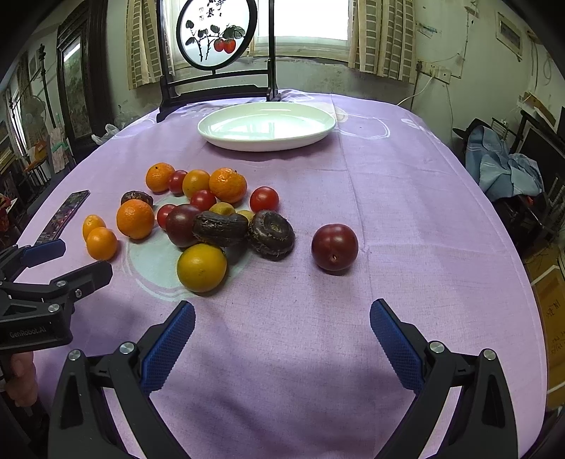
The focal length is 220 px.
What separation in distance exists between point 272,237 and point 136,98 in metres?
1.652

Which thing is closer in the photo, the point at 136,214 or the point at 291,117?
the point at 136,214

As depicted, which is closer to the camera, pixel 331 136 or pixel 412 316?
pixel 412 316

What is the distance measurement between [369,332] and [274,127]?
381 mm

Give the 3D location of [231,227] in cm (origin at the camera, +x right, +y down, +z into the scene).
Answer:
(-3.9, -1.0, 15.9)

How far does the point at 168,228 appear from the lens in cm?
17.6

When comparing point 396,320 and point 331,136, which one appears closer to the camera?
point 396,320

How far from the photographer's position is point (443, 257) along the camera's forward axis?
0.181 metres

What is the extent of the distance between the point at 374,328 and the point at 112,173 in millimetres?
463

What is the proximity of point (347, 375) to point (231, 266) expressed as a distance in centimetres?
12.8

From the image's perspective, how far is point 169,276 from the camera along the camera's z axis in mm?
173

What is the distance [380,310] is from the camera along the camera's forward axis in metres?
0.099

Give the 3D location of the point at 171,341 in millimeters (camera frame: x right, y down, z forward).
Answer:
(-49, 44, 79)

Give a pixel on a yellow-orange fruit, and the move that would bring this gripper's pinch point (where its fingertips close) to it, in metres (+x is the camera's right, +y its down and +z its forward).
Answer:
(202, 267), offset (-0.059, -0.018, 0.018)

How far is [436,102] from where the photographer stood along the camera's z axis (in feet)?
2.624

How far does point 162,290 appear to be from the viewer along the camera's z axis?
164 mm

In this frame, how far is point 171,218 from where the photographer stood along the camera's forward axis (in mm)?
175

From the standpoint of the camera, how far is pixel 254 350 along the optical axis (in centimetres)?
13.6
